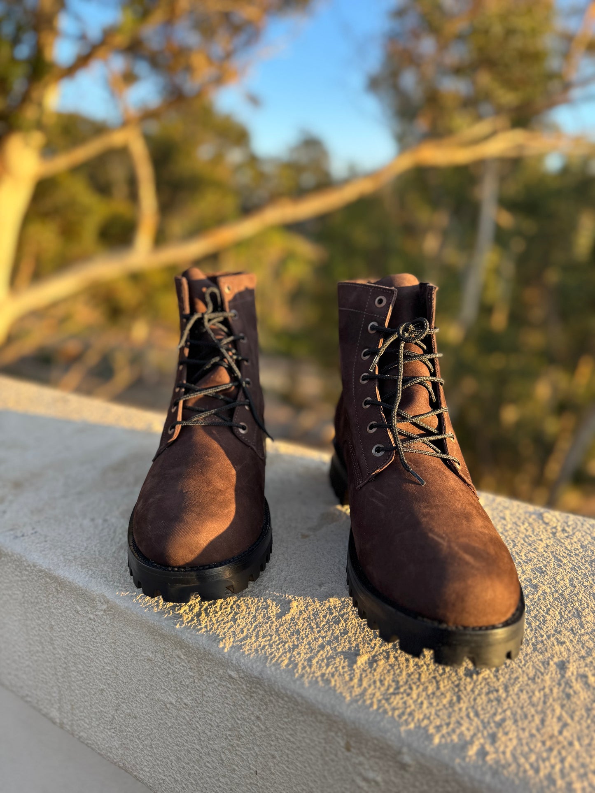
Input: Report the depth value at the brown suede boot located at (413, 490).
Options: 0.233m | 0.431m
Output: 0.431m
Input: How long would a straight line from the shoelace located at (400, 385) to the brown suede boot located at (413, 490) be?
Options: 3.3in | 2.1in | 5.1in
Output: 3.3in
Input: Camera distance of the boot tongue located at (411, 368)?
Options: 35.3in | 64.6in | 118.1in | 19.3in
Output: 19.3in
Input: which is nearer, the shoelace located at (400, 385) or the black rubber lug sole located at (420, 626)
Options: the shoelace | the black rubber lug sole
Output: the black rubber lug sole
